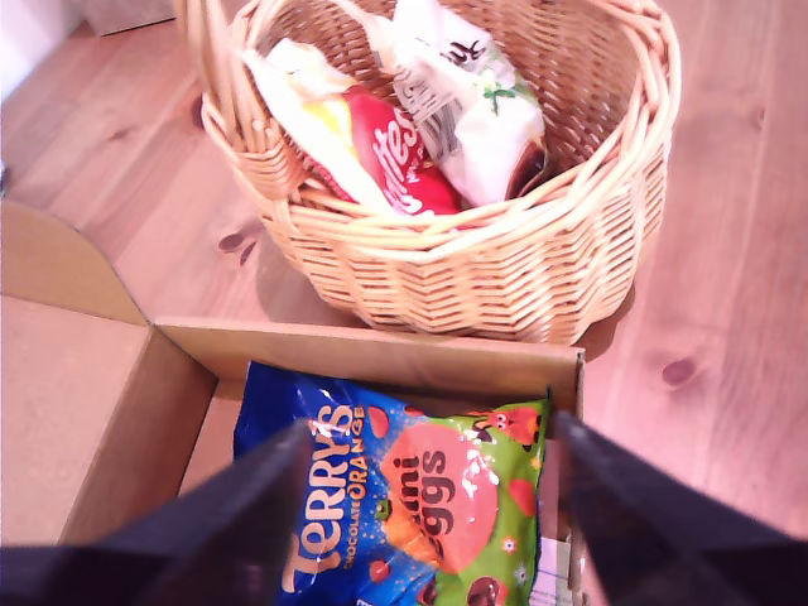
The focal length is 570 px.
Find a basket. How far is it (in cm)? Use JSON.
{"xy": [469, 258], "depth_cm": 20.3}
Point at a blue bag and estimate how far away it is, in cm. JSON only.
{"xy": [404, 500], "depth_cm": 24.5}
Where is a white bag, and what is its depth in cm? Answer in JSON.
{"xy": [474, 100], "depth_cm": 22.2}
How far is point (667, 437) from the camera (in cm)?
26.5
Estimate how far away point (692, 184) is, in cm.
33.1
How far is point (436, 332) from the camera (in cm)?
24.2
